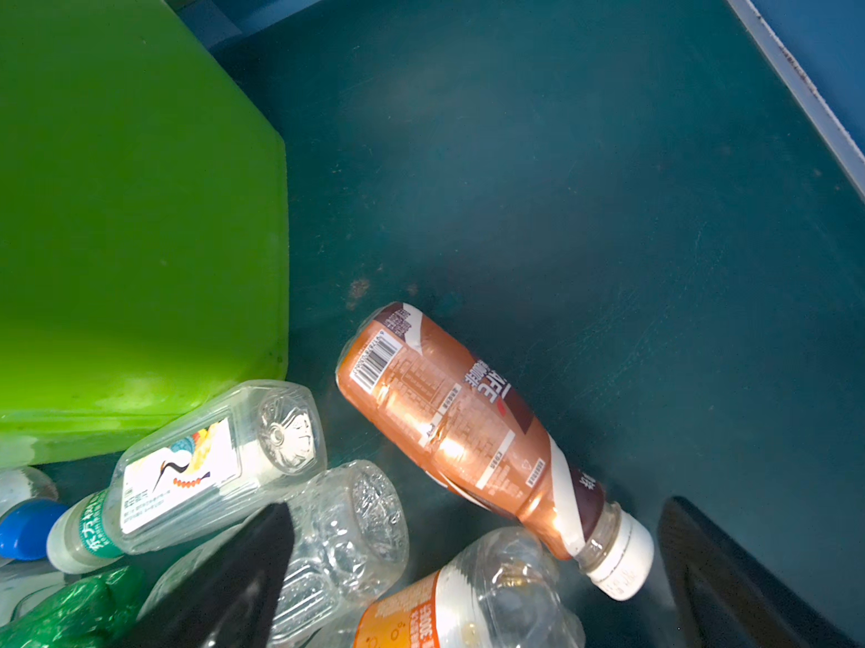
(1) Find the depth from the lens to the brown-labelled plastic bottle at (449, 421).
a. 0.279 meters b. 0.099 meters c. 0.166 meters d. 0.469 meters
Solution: c. 0.166 meters
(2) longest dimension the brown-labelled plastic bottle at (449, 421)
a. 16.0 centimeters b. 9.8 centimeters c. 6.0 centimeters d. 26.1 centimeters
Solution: a. 16.0 centimeters
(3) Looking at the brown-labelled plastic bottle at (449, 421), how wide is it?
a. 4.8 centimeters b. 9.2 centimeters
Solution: a. 4.8 centimeters
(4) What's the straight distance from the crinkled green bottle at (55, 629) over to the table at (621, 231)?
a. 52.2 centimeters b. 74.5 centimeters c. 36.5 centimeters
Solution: c. 36.5 centimeters
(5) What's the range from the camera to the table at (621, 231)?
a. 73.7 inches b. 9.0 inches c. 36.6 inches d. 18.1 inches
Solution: b. 9.0 inches
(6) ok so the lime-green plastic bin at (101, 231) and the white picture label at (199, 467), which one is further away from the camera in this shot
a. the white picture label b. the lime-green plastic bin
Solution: a. the white picture label
